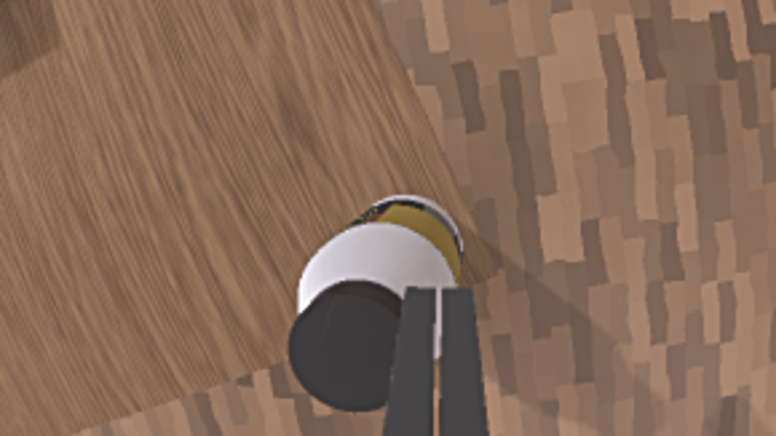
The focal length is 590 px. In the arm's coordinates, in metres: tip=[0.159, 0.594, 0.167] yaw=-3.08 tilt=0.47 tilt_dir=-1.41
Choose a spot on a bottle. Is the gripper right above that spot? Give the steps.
Bottle: pixel (362, 311)
Going straight down, the gripper lands at: (458, 212)
Gap right in the picture ≈ -0.018 m
Gap up in the picture ≈ -0.005 m
Picture right, in the arm's axes = (cos(yaw), sin(yaw)) = (cos(-3.08), sin(-3.08)) = (-0.998, -0.062)
Picture up, in the arm's axes = (-sin(yaw), cos(yaw)) = (0.062, -0.998)
Move = gap right × picture right + gap up × picture up = -0.018 × (-0.998, -0.062) + (-0.005) × (0.062, -0.998) = (0.018, 0.006) m
Target = tip + move = (0.159, 0.594) + (0.018, 0.006) = (0.177, 0.600) m
Length of the move = √(0.018² + 0.006²) = 0.019 m
Lined up (within 0.02 m)? 0.019 < 0.02, so yes
